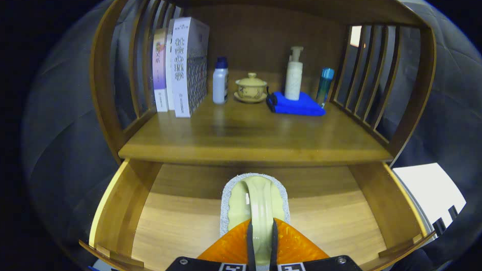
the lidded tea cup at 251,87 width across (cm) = 7.4
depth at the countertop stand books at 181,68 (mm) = 248
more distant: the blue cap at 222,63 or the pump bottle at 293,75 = pump bottle
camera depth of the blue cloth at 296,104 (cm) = 39.7
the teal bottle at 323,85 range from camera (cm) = 41.0
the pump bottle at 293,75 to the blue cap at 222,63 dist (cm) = 18.9
